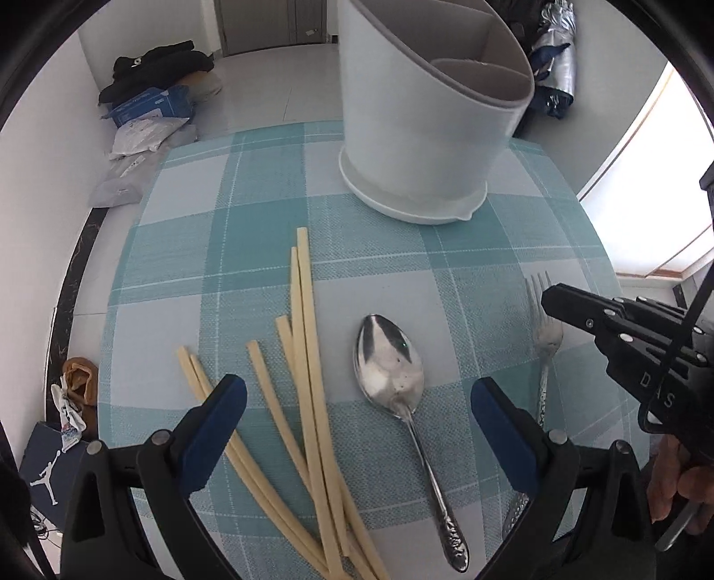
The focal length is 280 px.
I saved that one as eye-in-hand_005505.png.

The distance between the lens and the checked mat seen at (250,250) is 165 millimeters.
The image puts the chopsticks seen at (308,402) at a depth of 130 millimeters.
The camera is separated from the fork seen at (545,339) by 145 millimeters.
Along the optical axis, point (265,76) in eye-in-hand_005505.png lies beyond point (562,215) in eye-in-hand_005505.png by 889 millimeters.
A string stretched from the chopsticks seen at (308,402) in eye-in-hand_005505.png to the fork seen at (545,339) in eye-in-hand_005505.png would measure 148 millimeters.
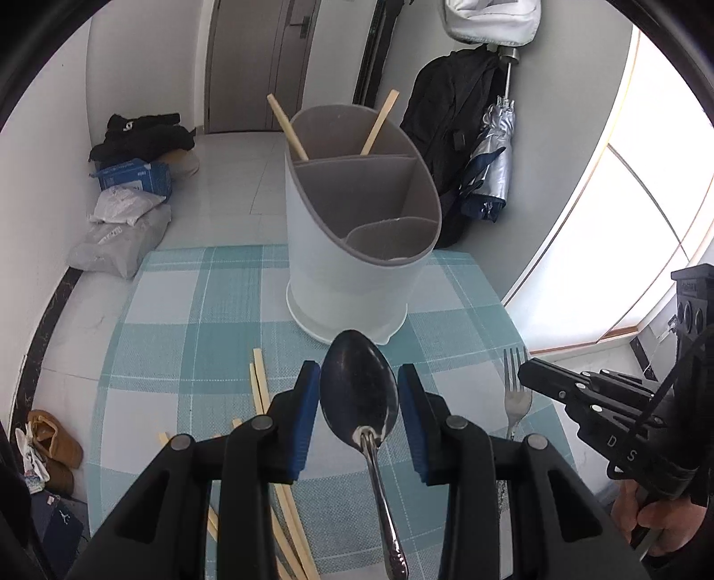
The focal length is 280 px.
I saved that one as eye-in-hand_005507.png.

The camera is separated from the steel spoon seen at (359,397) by 100 millimeters.
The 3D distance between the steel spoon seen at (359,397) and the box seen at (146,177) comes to 1240 millimeters.
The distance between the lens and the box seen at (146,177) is 791 millimeters.
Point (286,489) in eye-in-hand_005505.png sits 112 millimeters from the camera.
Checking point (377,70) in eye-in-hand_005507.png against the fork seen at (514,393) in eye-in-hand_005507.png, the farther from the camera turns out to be point (377,70) in eye-in-hand_005507.png.
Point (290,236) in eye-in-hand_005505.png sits 170 millimeters from the camera.
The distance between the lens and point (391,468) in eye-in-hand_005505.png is 120 millimeters.
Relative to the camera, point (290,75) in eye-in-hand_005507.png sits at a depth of 1582 millimeters.
